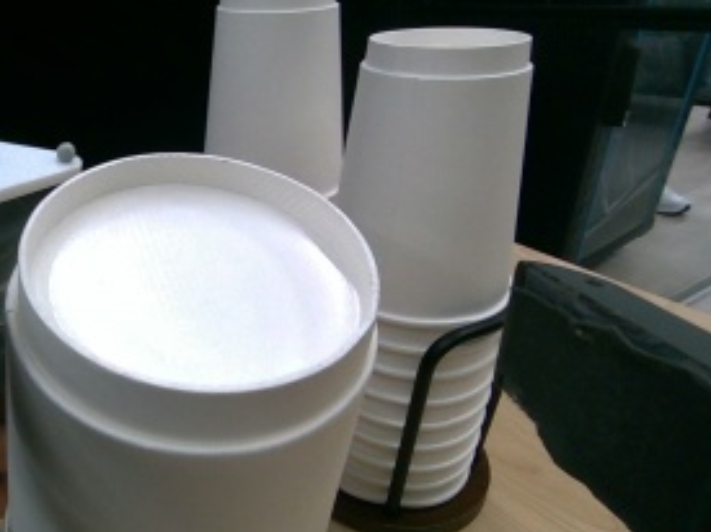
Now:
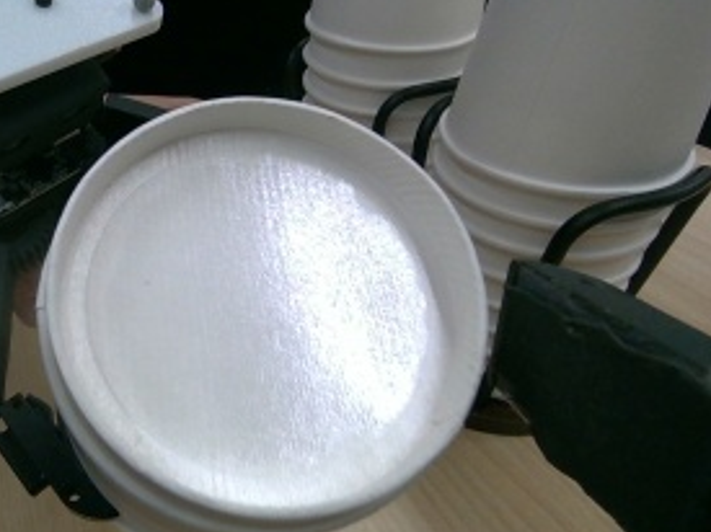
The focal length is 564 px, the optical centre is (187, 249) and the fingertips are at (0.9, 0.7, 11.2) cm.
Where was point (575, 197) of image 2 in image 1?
[431, 328]
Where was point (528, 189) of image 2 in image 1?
[395, 324]
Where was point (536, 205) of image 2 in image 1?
[404, 336]
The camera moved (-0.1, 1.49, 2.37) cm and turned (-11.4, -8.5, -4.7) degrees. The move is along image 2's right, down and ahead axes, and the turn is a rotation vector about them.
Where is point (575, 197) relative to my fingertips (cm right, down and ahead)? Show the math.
In image 1: (431, 328)
Lens distortion: small
Corrected for the turn = (431, 328) rotated by (11.4, 8.5, 4.7) degrees = (531, 242)
Disparity in y = 242 - 197 = 45 px
Pixels from centre = 242 - 249 = -7 px
Depth = (focal length * move down - pixels from centre * move ahead) / disparity = (564 * 1.49 - (-7) * 2.37) / 45 = (840.36 - (-16.59)) / 45 = 856.95 / 45 = 19.0 cm
Right of the camera = (x - centre x) * depth / focal length = (575 - 187) * 19.0 / 564 = 13.1 cm
Down from the camera = (y - centre y) * depth / focal length = (197 - 249) * 19.0 / 564 = -1.8 cm
Offset = (right, down, depth) - fingertips = (13.1, -1.8, 19.0) - (0.9, 0.7, 11.2) = (12.2, -2.5, 7.8) cm
Would closing now pinch that exact spot? no
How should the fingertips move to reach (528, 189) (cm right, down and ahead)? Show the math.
In image 1: (395, 324)
Lens distortion: small
Corrected for the turn = (395, 324) rotated by (11.4, 8.5, 4.7) degrees = (491, 234)
Disparity in y = 234 - 189 = 45 px
Pixels from centre = 234 - 249 = -15 px
Depth = (focal length * move down - pixels from centre * move ahead) / disparity = (564 * 1.49 - (-15) * 2.37) / 45 = (840.36 - (-35.55)) / 45 = 875.91 / 45 = 19.5 cm
Right of the camera = (x - centre x) * depth / focal length = (528 - 187) * 19.5 / 564 = 11.8 cm
Down from the camera = (y - centre y) * depth / focal length = (189 - 249) * 19.5 / 564 = -2.1 cm
Offset = (right, down, depth) - fingertips = (11.8, -2.1, 19.5) - (0.9, 0.7, 11.2) = (10.9, -2.8, 8.3) cm
Would closing now pinch that exact spot? no
